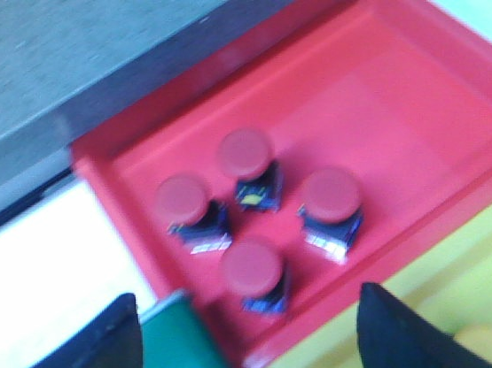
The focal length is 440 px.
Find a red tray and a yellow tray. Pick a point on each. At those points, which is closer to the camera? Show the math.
Red tray: pixel (383, 90), depth ≈ 37.9 cm
Yellow tray: pixel (472, 279), depth ≈ 30.5 cm
Compare the depths: 30.5 < 37.9
Closer to the camera: yellow tray
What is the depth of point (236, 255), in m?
0.263
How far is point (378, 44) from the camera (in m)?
0.399
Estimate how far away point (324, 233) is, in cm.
30.2
